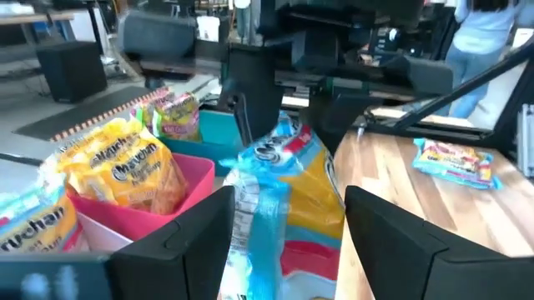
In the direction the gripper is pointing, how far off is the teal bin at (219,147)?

32.6cm

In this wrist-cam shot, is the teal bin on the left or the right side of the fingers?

left

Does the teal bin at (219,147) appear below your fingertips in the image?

no

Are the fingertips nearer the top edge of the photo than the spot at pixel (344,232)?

yes

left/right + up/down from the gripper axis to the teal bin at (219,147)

9.2cm left / 8.9cm down

